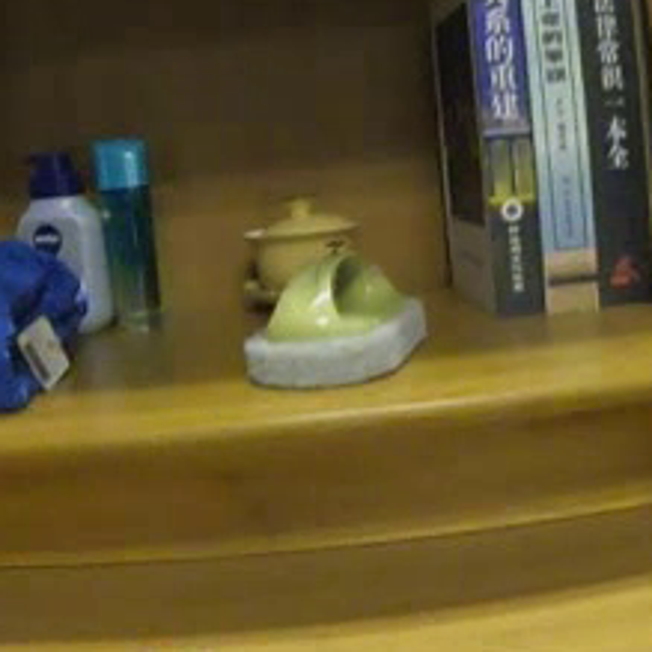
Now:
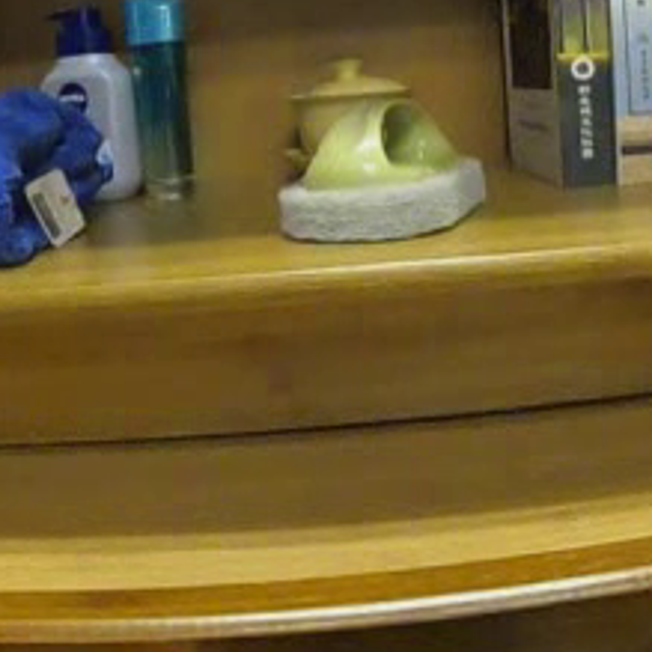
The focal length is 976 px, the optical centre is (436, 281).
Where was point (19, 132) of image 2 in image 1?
[9, 288]
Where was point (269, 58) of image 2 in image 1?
[226, 193]
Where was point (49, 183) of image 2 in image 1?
[37, 331]
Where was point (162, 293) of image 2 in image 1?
[145, 439]
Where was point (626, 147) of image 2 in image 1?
[553, 280]
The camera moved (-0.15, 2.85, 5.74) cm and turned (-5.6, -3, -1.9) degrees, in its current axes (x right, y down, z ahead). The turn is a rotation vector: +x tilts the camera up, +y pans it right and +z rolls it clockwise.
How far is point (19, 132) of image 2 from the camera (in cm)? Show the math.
In image 1: (9, 288)
Lens distortion: too large to triangulate
Depth ≈ 42.7 cm
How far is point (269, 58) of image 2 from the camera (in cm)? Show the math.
In image 1: (226, 193)
Lens distortion: too large to triangulate
Depth ≈ 68.3 cm
